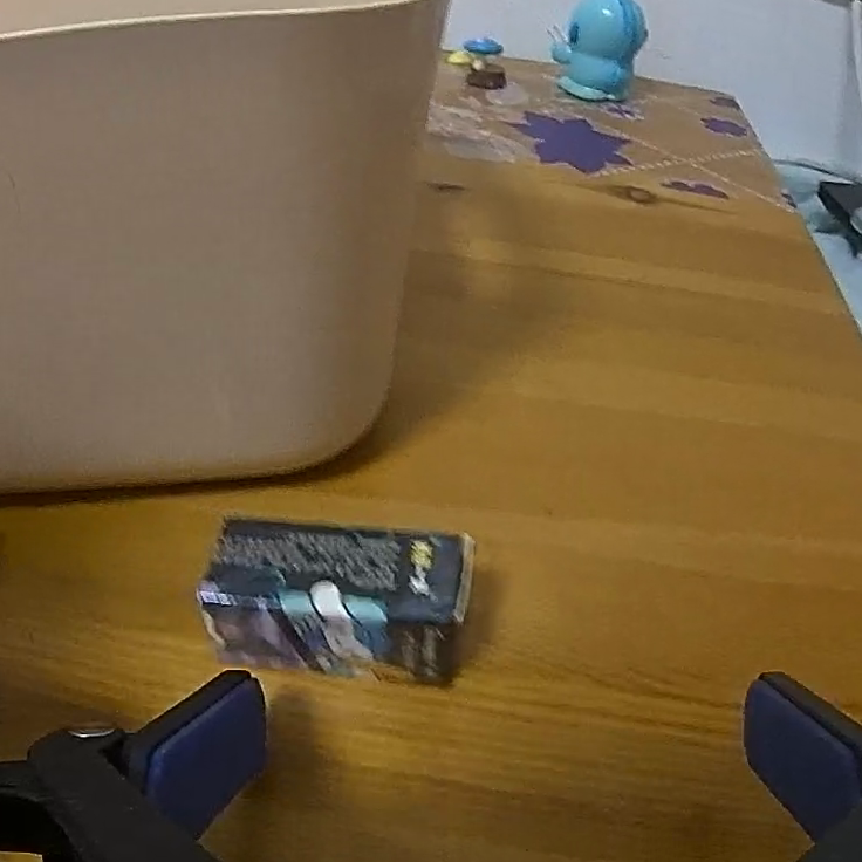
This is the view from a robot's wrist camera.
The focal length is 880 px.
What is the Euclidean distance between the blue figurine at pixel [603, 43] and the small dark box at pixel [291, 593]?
0.389 m

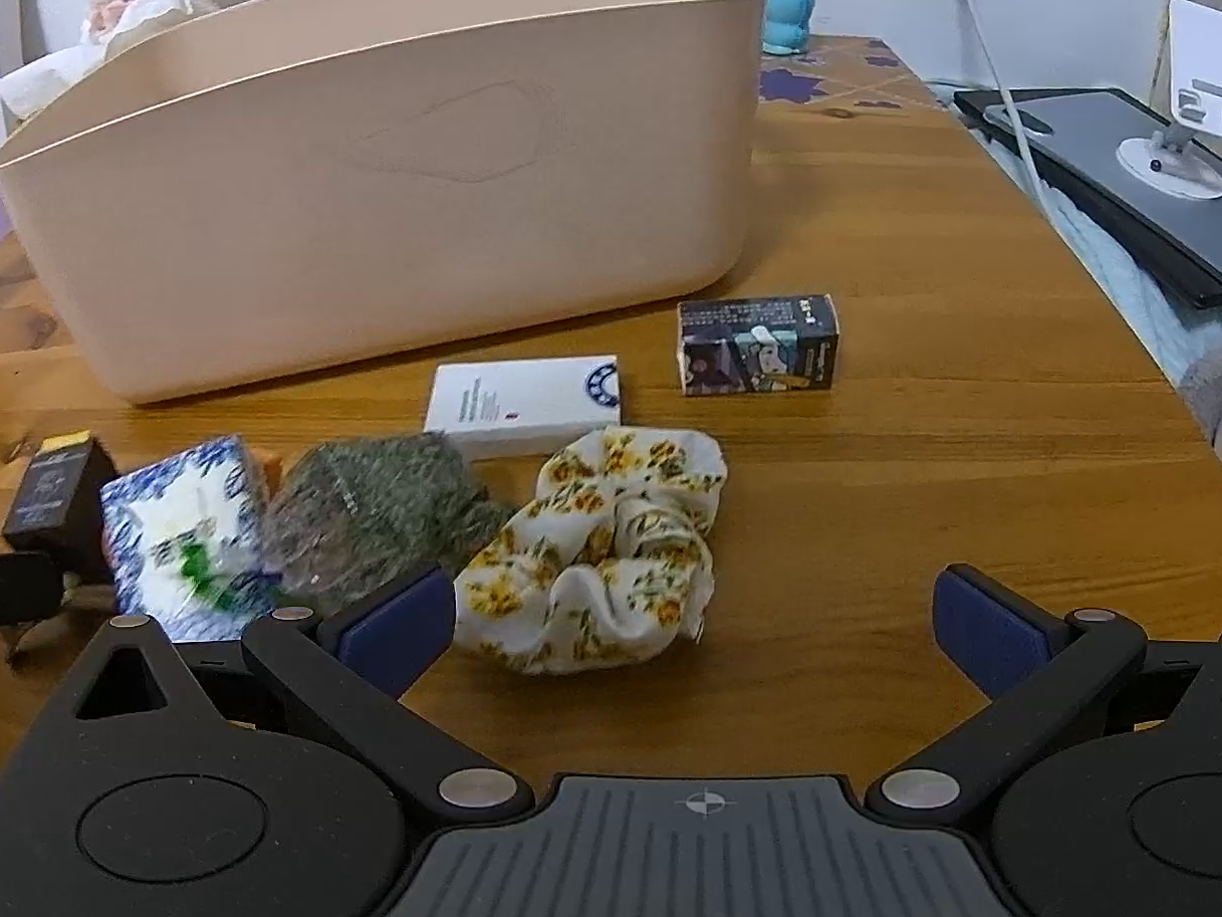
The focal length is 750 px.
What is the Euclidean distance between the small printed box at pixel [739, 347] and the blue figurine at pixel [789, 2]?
0.392 m

